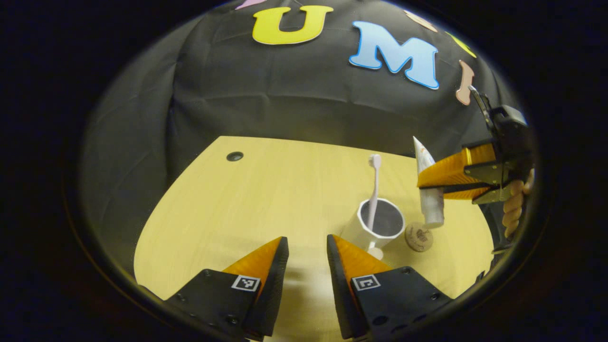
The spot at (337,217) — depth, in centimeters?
Roughly 32.3 centimeters from the viewpoint.
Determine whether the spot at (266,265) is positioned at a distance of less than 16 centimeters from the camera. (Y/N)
Y
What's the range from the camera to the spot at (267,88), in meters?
The spot at (267,88) sits about 0.511 meters away.
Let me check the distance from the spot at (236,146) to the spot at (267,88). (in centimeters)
29.6 centimeters or so.
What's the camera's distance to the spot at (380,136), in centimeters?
About 58.4 centimeters from the camera.
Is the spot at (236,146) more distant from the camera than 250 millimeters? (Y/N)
Y
